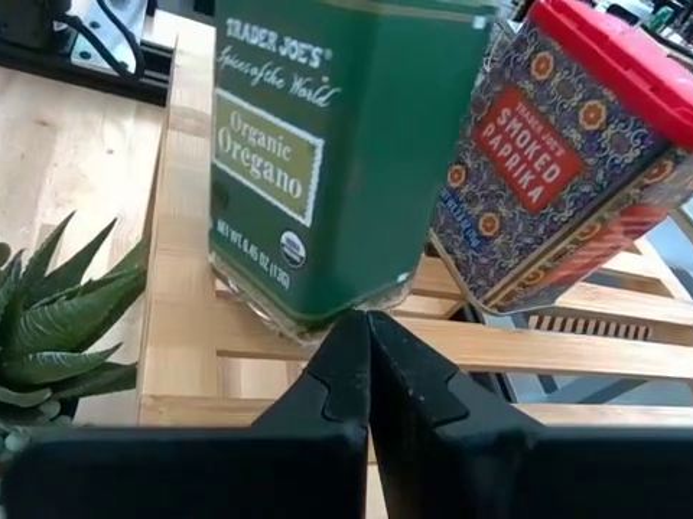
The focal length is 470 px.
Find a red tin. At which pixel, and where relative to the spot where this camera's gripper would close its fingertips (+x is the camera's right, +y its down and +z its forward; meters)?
(566, 159), offset (0.058, -0.046, 0.025)

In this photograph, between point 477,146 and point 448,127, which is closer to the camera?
point 448,127

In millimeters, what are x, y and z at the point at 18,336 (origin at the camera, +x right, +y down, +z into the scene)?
(-113, 27, 154)

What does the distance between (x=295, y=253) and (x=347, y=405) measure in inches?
1.74

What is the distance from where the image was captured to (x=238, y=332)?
115 millimetres

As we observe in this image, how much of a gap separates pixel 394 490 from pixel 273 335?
0.050m

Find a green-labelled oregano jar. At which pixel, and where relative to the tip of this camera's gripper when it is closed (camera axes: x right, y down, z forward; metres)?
[318, 159], offset (-0.009, -0.037, -0.021)

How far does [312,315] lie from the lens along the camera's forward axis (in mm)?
108

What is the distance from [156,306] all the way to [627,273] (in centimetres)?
21.5

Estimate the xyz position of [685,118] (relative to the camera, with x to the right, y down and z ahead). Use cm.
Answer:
(7.7, -3.2, 11.1)

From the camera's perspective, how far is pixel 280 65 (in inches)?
3.32

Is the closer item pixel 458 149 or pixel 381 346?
pixel 381 346

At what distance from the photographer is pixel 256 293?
4.48 inches

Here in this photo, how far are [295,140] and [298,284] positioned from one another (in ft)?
0.105

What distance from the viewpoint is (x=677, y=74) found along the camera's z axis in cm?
12.8

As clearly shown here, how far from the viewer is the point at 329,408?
0.063 meters

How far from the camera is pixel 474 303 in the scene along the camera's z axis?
16.4 cm

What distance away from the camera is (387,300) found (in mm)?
122

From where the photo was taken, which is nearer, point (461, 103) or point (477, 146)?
point (461, 103)
